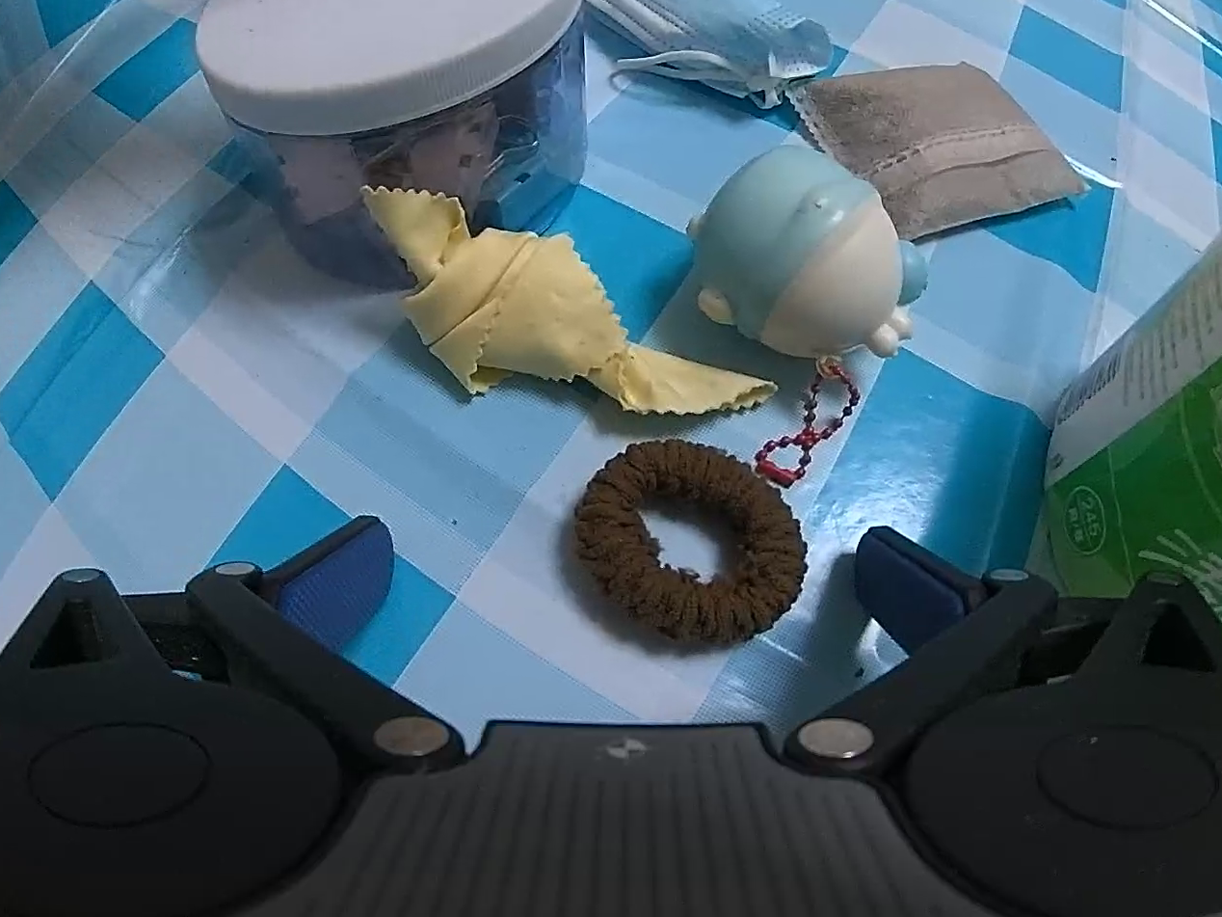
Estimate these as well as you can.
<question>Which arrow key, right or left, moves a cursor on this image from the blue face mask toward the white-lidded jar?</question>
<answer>left</answer>
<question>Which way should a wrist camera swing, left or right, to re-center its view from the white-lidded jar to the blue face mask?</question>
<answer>right</answer>
